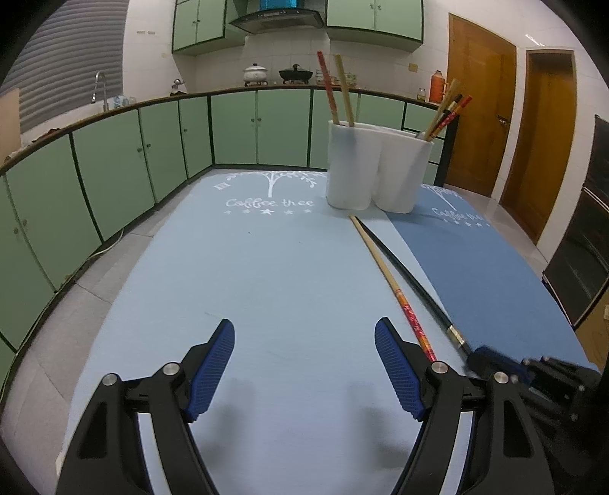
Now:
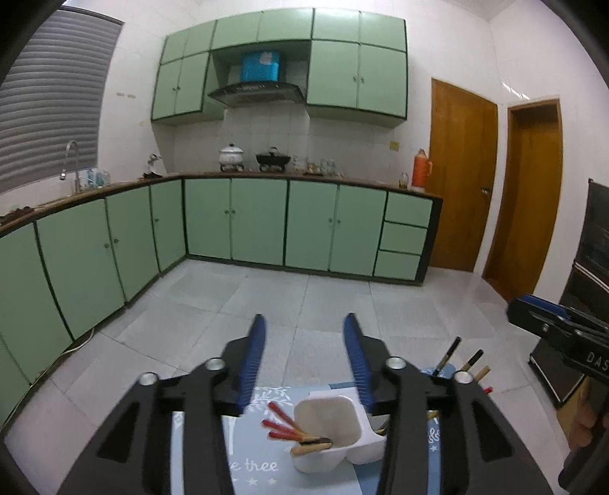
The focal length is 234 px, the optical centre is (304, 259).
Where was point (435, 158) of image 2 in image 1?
[453, 82]
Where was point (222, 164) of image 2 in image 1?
[246, 81]
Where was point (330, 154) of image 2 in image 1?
[350, 71]
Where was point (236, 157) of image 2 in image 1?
[260, 74]
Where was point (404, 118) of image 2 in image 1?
[421, 41]
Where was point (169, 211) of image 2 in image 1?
[196, 124]
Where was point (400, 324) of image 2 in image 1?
hidden
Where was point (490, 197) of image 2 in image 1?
[508, 128]
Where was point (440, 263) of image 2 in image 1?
[459, 184]
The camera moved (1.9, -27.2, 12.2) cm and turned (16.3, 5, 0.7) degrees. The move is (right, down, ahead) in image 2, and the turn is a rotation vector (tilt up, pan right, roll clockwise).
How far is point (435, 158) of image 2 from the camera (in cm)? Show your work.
In image 1: (453, 82)
Lens distortion: too large to triangulate
Estimated depth ≈ 187.9 cm
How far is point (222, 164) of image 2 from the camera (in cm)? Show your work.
In image 1: (246, 81)
Lens distortion: too large to triangulate
Estimated depth ≈ 185.2 cm
